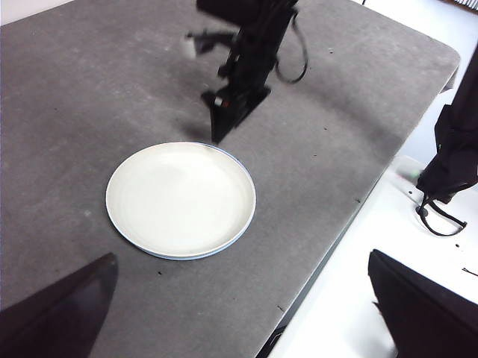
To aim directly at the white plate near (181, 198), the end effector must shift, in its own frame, down.
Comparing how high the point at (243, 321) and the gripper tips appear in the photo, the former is lower.
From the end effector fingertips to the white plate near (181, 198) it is 39.0 centimetres.
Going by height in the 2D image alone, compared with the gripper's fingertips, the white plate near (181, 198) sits higher.
